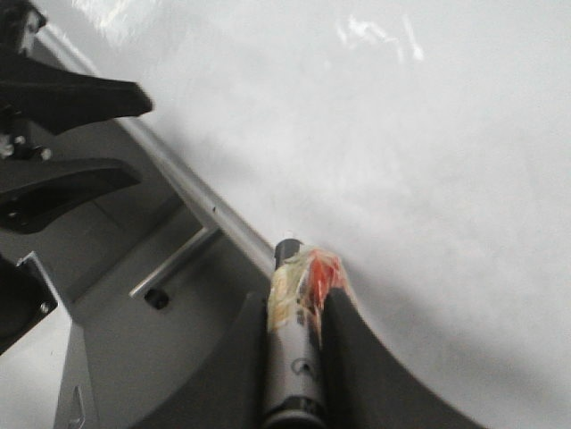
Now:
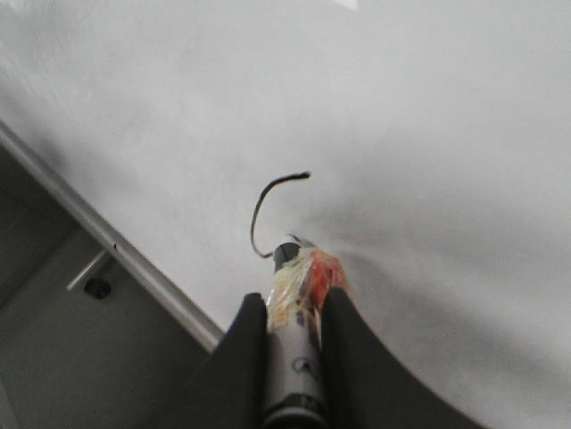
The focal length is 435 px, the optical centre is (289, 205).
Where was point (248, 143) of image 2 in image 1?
[362, 95]
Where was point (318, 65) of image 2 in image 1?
[442, 14]
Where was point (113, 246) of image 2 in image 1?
[212, 209]
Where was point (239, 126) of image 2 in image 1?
[355, 80]
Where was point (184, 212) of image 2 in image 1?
[287, 169]
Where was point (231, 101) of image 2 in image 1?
[350, 57]
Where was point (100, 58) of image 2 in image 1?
[227, 33]
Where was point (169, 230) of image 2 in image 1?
[269, 188]
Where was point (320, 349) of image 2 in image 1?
on the gripper
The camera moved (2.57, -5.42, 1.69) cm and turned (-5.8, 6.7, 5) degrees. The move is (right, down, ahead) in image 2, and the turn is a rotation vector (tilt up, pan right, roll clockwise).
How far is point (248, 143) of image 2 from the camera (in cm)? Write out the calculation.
Same point in image 1: (362, 95)
Lens distortion: small
Corrected for the turn = (362, 95) rotated by (5.8, -6.7, -5) degrees = (300, 44)
Shift in y = 44 - 143 = -99 px
Pixels from centre = 44 - 205 = -161 px
Depth = (focal length * move down - pixels from centre * move ahead) / shift = (435 * (-5.42) - (-161) * 1.69) / (-99) = (-2357.7 - (-272.09)) / (-99) = -2085.61 / (-99) = 21.1 cm
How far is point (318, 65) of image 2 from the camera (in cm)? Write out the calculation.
Same point in image 1: (442, 14)
Lens distortion: small
Corrected for the turn = (442, 14) rotated by (5.8, -6.7, -5) degrees = (374, -45)
Shift in y = -45 - 65 = -110 px
Pixels from centre = -45 - 205 = -250 px
Depth = (focal length * move down - pixels from centre * move ahead) / shift = (435 * (-5.42) - (-250) * 1.69) / (-110) = (-2357.7 - (-422.5)) / (-110) = -1935.2 / (-110) = 17.6 cm
